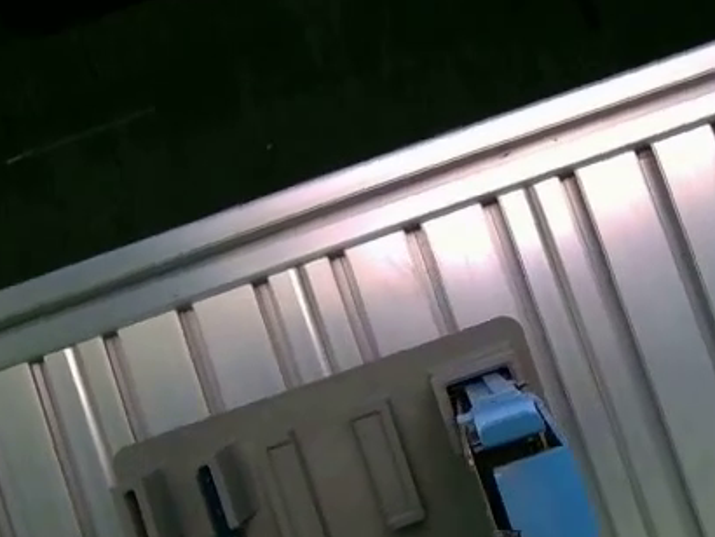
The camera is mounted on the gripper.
How far away from the viewer does the surface at (135, 492) sit?

31.5 cm

In this picture, how far from the camera is the surface at (463, 237)?

33.4 cm

Can you tell me whether the surface at (253, 187) or the surface at (424, 529) is closer to the camera?

The surface at (424, 529)

Which is closer to where the photo was taken from, the surface at (499, 173) or the surface at (503, 527)?

The surface at (503, 527)

the depth at the surface at (199, 476)?

30.8 cm

Any idea how far the surface at (199, 476) is from the surface at (424, 529)?

10.5 cm

